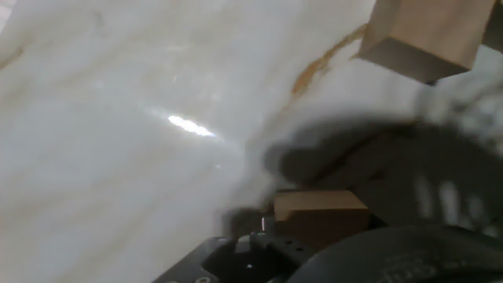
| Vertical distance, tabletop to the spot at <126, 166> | 0 centimeters. |
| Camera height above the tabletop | 27 centimeters. |
